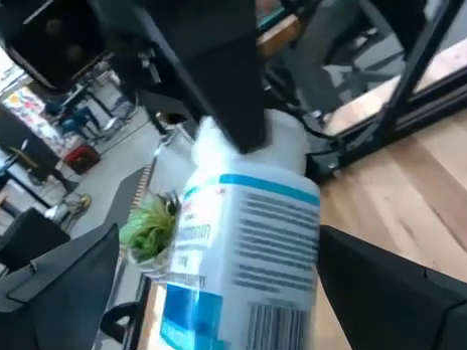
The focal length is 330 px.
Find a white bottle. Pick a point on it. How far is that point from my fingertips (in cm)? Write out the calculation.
Where the fingertips would meet: pixel (223, 240), depth ≈ 11.0 cm
White bottle: pixel (242, 278), depth ≈ 8.6 cm
Ahead = object depth − fingertip depth = 8.6 − 11.0 = -2.4 cm
Right of the fingertips ≈ 0.3 cm
Down from the fingertips ≈ 0.6 cm
Distance = √(ahead² + right² + down²) = √((-2.4)² + 0.3² + 0.6²) = 2.5 cm
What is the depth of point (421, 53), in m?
0.449
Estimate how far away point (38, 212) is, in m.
3.411
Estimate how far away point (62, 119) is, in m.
5.420
